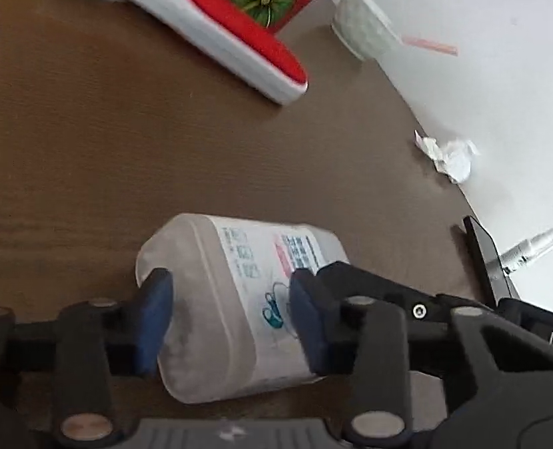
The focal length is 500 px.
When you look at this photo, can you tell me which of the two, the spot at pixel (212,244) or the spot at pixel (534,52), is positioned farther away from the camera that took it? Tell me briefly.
I think the spot at pixel (534,52).
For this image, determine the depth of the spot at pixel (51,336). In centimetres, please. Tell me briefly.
Around 9.2 cm.
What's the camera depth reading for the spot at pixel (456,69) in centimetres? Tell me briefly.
I'd say 72.3 cm.
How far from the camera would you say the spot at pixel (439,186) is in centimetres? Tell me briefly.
Maybe 61.0 cm.
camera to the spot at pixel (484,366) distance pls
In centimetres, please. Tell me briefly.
7.8 cm or so.
